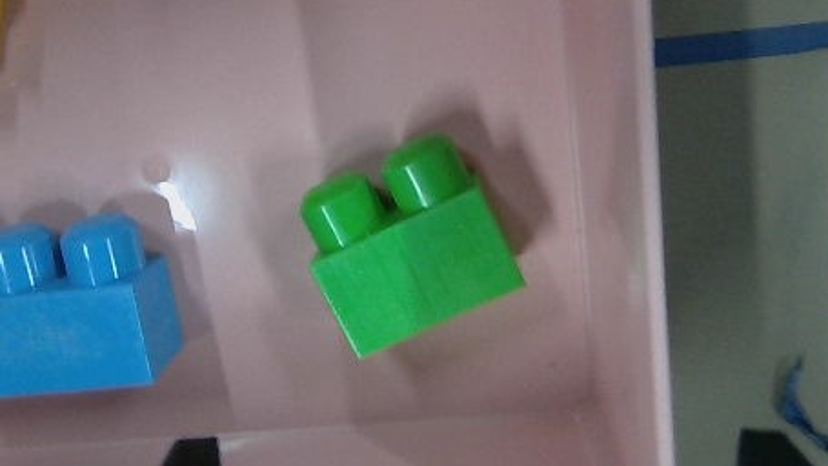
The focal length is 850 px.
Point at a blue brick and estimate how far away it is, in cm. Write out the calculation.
Pixel: (26, 312)
Endpoints: (21, 226), (40, 394)
Apparent span = sqrt((40 - 21)^2 + (394 - 226)^2) = 169 px
Real span ≈ 6.0 cm
Distance = focal length * real span / apparent span = 850 * 6.0 / 169 = 30.2 cm
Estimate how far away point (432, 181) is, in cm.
28.0
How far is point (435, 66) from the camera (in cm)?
29.8
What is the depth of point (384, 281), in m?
0.28
